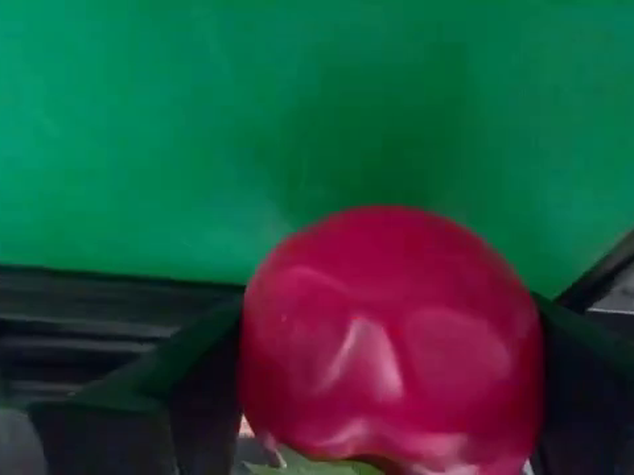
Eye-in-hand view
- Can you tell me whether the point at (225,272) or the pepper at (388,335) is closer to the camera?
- The pepper at (388,335)
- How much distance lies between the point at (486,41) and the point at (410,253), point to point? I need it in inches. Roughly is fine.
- 2 inches
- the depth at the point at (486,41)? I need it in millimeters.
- 89 millimeters
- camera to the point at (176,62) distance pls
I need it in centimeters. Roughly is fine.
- 10 centimeters
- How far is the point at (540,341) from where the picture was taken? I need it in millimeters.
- 82 millimeters
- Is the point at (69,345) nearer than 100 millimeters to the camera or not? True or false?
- False
